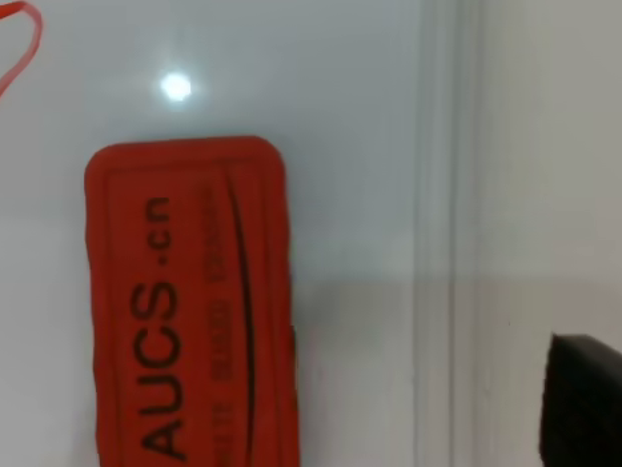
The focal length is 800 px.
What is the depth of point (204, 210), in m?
0.227
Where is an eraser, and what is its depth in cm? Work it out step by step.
Position in the image: (187, 215)
Edges: (94, 325), (289, 315)
Apparent size = sqrt((289 - 94)^2 + (325 - 315)^2) = 195 px
Actual size ≈ 5.5 cm
Depth = focal length * actual size / apparent size = 800 * 5.5 / 195 = 22.6 cm
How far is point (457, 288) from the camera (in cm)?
24.5
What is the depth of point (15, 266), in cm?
25.1
